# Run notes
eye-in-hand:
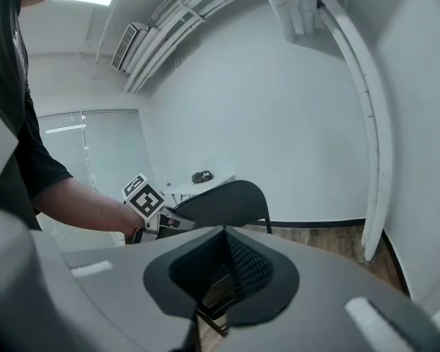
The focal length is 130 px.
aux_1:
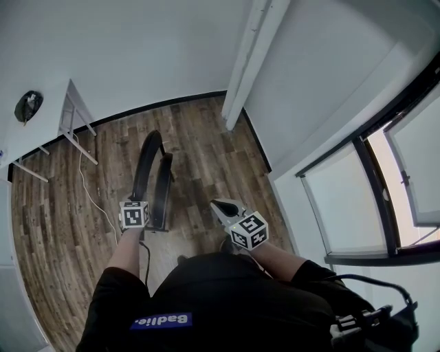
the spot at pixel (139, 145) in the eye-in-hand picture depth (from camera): 2.3 meters
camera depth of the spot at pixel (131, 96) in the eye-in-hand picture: 2.1 meters
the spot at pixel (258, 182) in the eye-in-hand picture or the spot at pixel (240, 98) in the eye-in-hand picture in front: The spot at pixel (240, 98) in the eye-in-hand picture
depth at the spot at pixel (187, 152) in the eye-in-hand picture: 2.1 meters
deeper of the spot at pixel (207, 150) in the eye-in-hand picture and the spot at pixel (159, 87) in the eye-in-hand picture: The spot at pixel (159, 87) in the eye-in-hand picture
